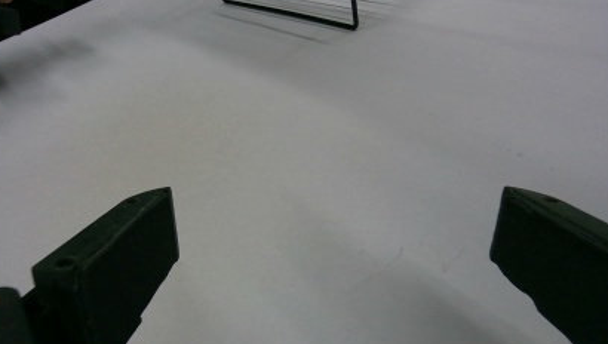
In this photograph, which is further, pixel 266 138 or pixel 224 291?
pixel 266 138

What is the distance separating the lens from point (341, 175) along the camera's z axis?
0.581ft

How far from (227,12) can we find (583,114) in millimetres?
339

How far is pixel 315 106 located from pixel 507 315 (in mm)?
157

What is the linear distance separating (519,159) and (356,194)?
8.3cm

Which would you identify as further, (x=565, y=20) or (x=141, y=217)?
(x=565, y=20)

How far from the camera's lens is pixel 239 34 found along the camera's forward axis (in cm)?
31.9

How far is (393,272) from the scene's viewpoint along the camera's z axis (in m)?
0.14

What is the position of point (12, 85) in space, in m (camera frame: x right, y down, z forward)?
(-0.325, -0.097, 0.358)

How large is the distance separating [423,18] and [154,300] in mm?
279

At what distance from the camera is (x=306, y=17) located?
1.017 feet

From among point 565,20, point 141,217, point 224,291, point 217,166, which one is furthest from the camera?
point 565,20

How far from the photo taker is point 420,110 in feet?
0.65

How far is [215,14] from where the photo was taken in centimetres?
36.9

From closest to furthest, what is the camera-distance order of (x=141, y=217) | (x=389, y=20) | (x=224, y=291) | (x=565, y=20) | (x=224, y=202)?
(x=141, y=217) → (x=224, y=291) → (x=224, y=202) → (x=565, y=20) → (x=389, y=20)

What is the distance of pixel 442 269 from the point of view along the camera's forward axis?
13.3 centimetres

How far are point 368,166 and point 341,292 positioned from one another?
7.0 cm

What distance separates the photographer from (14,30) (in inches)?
11.45

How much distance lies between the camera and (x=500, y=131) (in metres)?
0.17

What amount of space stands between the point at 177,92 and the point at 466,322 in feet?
0.84

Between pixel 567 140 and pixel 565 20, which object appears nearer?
pixel 567 140

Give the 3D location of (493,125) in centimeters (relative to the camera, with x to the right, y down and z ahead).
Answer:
(10.5, -2.6, 17.8)

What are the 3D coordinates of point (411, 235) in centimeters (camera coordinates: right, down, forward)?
(4.9, 2.9, 14.6)
